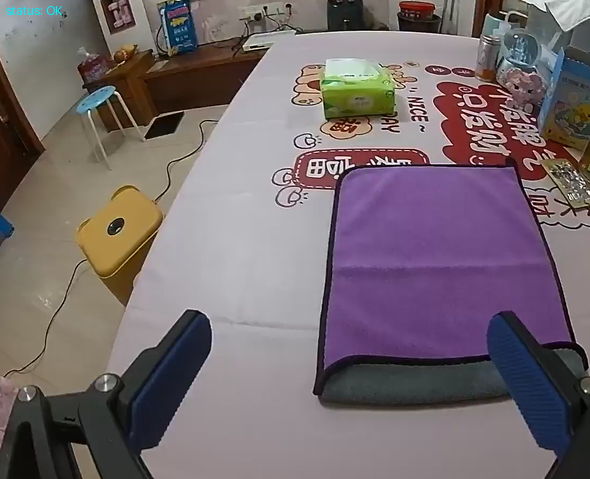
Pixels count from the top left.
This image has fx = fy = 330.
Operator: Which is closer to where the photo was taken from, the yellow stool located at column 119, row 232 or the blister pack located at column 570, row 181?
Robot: The blister pack.
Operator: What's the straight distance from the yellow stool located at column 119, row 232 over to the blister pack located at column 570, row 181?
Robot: ~114.1 centimetres.
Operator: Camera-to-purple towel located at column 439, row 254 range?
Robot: ~37.3 centimetres.
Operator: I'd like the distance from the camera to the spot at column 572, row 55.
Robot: ~33.8 centimetres.
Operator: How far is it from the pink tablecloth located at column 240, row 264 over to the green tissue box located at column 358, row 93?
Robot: ~36.1 centimetres.
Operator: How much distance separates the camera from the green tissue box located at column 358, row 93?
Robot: ~53.7 centimetres.
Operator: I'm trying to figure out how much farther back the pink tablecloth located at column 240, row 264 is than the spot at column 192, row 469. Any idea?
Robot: ~14.7 centimetres.
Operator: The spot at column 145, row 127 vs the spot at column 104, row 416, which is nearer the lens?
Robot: The spot at column 104, row 416.
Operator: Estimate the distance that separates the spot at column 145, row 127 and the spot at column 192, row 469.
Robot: ~245.7 centimetres.
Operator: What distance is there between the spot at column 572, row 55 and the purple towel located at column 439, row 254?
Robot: ~43.1 centimetres.
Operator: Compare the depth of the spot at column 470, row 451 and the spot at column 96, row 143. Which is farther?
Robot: The spot at column 96, row 143.
